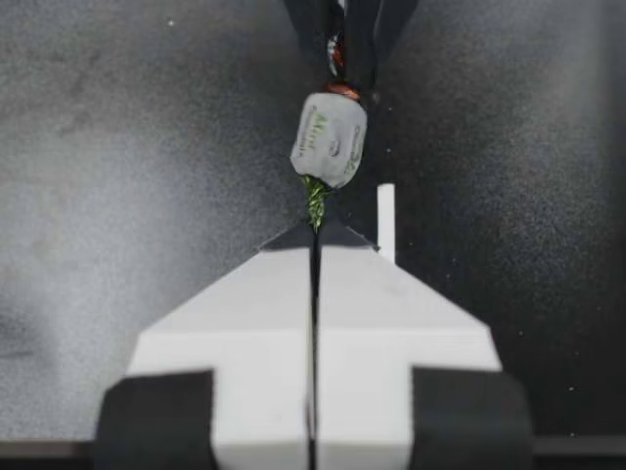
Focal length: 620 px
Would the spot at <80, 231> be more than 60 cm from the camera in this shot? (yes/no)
No

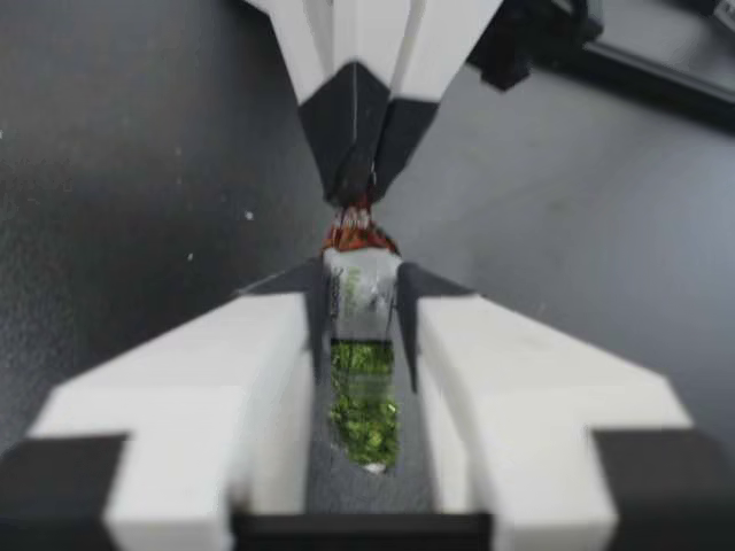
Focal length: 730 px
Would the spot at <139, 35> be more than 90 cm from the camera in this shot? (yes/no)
No

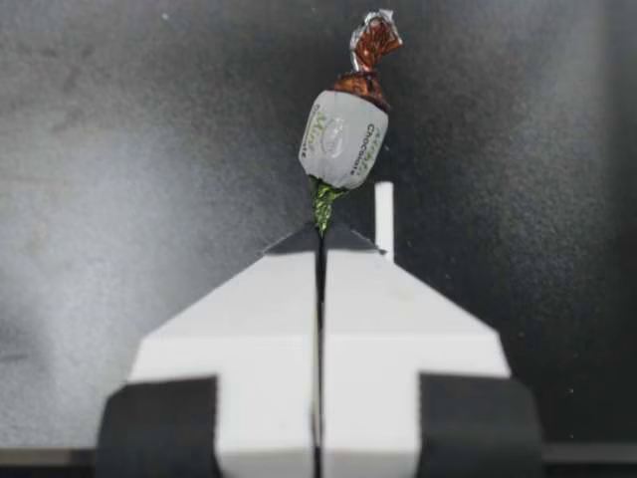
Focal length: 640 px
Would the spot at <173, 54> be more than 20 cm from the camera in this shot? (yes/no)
Yes

